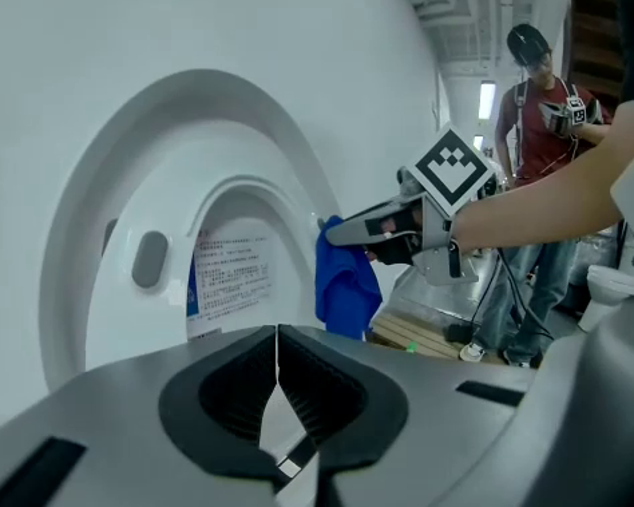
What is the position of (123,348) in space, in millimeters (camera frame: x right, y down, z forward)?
(-121, 69, 92)

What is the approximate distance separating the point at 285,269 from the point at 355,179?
1.390 feet

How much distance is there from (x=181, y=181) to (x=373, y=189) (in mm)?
710

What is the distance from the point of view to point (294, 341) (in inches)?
3.95

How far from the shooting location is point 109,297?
0.088 metres

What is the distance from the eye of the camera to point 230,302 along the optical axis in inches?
9.27

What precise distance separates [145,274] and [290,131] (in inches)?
10.62

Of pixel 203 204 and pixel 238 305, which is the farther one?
pixel 238 305

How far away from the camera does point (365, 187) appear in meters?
0.681

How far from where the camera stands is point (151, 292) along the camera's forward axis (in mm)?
112

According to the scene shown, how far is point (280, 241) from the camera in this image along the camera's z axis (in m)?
0.304

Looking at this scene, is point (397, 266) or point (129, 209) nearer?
point (129, 209)

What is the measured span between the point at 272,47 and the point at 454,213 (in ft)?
1.344

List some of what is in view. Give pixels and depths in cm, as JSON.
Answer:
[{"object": "seat", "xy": [118, 241], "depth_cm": 9.5}, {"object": "cloth", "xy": [347, 282], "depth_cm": 27.2}]

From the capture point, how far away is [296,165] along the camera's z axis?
1.020 ft

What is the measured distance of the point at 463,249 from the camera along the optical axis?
217 mm

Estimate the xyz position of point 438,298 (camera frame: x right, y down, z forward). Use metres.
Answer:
(0.833, 0.324, 1.348)

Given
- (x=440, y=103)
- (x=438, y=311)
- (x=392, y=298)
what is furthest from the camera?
(x=440, y=103)
